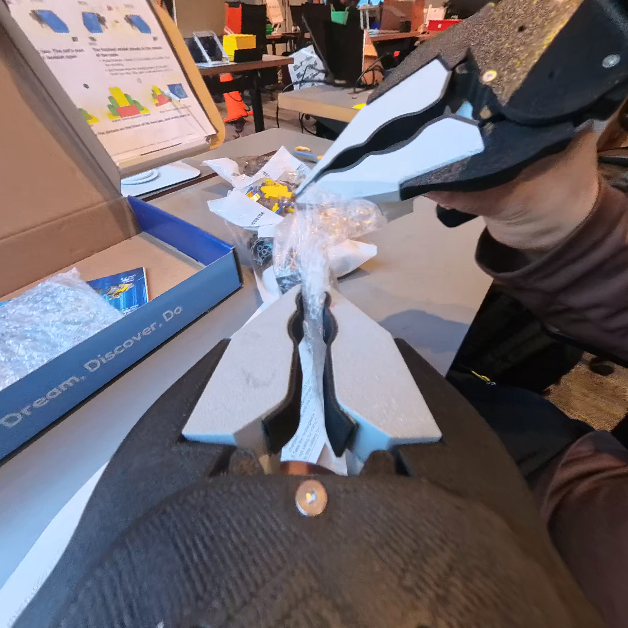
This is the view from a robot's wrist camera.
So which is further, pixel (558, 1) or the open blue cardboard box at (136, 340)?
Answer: the open blue cardboard box at (136, 340)
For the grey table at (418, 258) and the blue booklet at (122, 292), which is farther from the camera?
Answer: the grey table
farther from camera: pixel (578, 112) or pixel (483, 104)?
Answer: pixel (483, 104)
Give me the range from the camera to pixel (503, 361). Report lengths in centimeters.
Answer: around 71.6 centimeters
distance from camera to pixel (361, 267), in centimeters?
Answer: around 37.6 centimeters
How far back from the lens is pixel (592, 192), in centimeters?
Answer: around 15.8 centimeters
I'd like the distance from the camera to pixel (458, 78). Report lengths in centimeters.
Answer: around 14.0 centimeters
